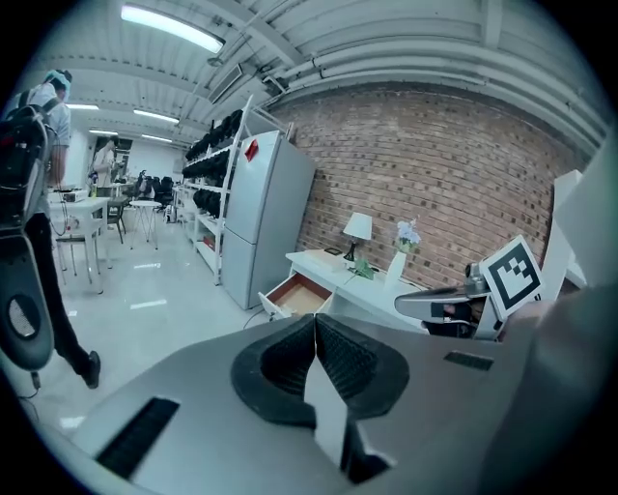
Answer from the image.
Measured in 3D, the distance from point [315, 114] to the fridge at [266, 218] is 56.5 inches.
A string stretched from point [393, 344] to point [385, 184] would measure 50.8 inches.
The nearer to the camera, of point [393, 344] and the fridge at [266, 218], is point [393, 344].
The nearer to the camera, of point [310, 281] and point [314, 130], is point [310, 281].
